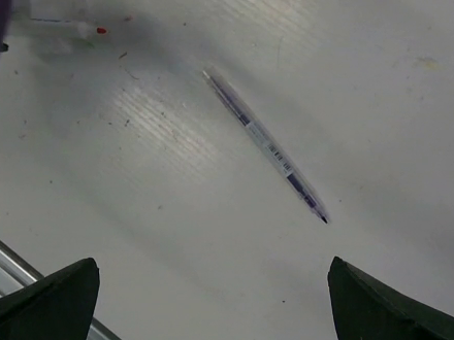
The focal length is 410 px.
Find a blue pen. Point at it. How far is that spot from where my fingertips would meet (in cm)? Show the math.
Where the fingertips would meet: at (211, 268), depth: about 14.9 cm
Blue pen: at (262, 138), depth: about 30.3 cm
Forward = object depth - fingertip depth = 30.3 - 14.9 = 15.4 cm
Right of the fingertips: about 3.3 cm
Down from the fingertips: about -7.8 cm
Distance = sqrt(forward^2 + right^2 + down^2) = sqrt(15.4^2 + 3.3^2 + (-7.8)^2) = 17.6 cm
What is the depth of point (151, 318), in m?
0.38
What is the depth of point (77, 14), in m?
0.32
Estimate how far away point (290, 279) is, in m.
0.33
